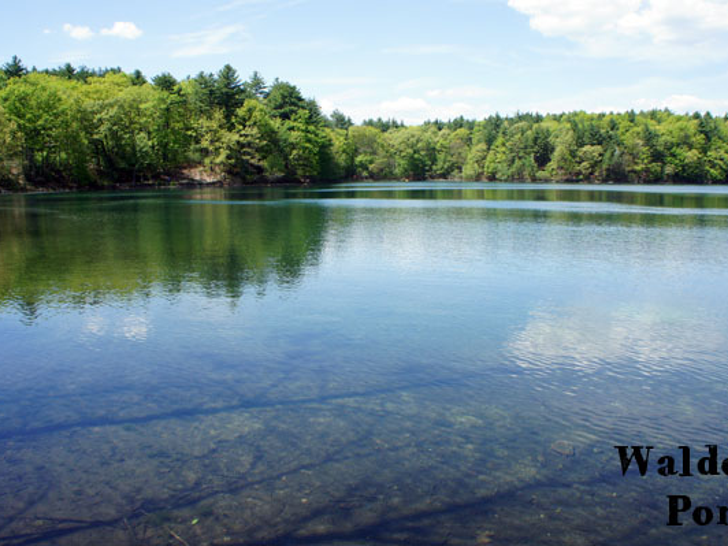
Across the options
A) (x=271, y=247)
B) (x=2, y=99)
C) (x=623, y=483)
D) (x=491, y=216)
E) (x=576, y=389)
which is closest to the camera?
(x=623, y=483)

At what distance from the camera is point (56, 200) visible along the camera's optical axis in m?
57.7

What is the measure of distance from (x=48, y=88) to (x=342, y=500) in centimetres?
9203

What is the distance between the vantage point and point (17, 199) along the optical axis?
196 ft

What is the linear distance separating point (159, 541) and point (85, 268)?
1611 cm

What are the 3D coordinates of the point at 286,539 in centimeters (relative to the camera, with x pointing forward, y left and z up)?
(543, 78, -270)

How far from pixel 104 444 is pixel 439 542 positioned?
4.73 meters

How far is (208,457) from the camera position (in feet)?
22.9

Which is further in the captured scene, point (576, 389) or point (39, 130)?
point (39, 130)

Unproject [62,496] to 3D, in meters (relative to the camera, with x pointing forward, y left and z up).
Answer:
(6.21, 3.47, -2.57)

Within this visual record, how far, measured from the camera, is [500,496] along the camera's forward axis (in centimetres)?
620

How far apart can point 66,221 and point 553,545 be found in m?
37.6

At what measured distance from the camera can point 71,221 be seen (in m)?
35.5

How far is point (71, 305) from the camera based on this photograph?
14.3 metres

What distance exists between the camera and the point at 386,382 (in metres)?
9.46

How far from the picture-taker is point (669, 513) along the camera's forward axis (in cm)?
603

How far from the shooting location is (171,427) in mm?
7791

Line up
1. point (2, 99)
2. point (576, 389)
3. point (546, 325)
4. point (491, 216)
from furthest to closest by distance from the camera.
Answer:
point (2, 99) > point (491, 216) > point (546, 325) > point (576, 389)

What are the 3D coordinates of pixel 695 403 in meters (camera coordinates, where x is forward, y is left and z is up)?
(8.66, -5.42, -2.12)

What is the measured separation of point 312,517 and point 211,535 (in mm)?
1048

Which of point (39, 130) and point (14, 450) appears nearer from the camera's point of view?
point (14, 450)

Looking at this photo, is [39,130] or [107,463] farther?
[39,130]

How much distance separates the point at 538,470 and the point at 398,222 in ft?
98.0
